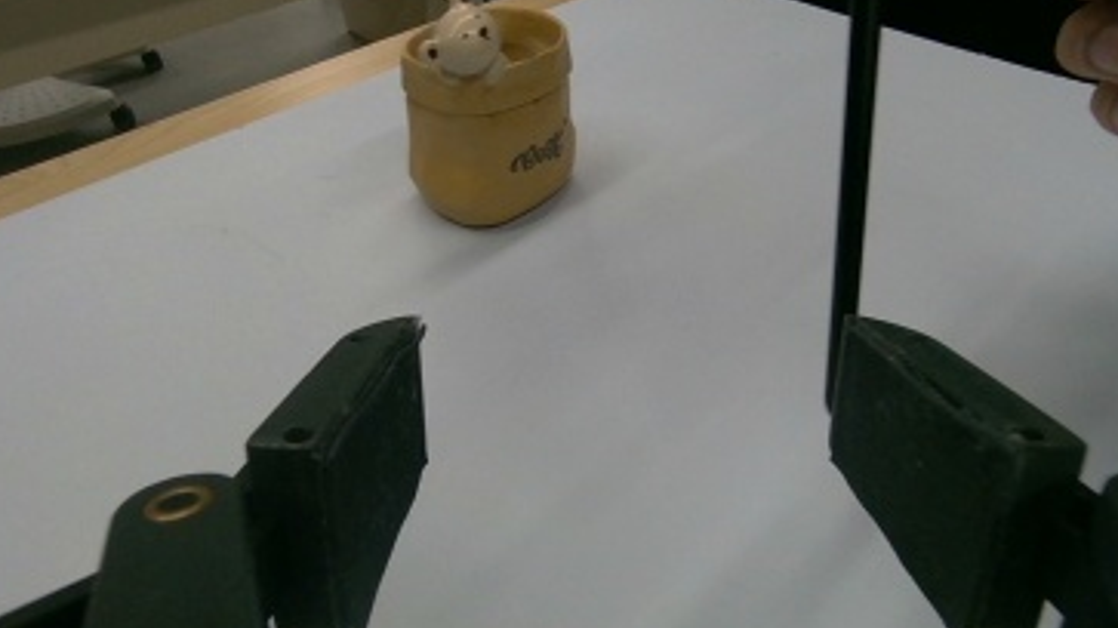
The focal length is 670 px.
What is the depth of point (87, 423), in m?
0.256
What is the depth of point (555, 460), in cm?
23.5
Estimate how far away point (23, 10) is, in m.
1.147
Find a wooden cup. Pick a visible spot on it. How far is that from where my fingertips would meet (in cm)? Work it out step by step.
Where the fingertips would meet: pixel (618, 366), depth ~ 11.4 cm
Wooden cup: pixel (494, 118), depth ~ 29.2 cm
Ahead = object depth - fingertip depth = 29.2 - 11.4 = 17.8 cm
Right of the fingertips ~ -3.9 cm
Down from the fingertips ~ -9.6 cm
Distance = sqrt(ahead**2 + right**2 + down**2) = sqrt(17.8**2 + (-3.9)**2 + (-9.6)**2) = 20.6 cm
